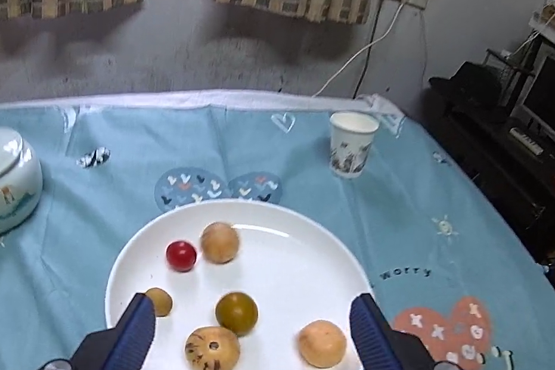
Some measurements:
[request] Which direction, right or left, would a robot push the paper cup at (x=353, y=145) to get it to the red cherry tomato at (x=181, y=255)?
[reply] Left.
[request] Which way, up or down in the image, would the tan speckled fruit at (x=213, y=351) have to slide to end up at the tan round fruit at (x=219, y=243)?
[reply] Up.
[request] Pretend the robot grabs the paper cup at (x=353, y=145) and brings it to the tan speckled fruit at (x=213, y=351). Does the gripper carry it left or right in the frame?
[reply] Left.
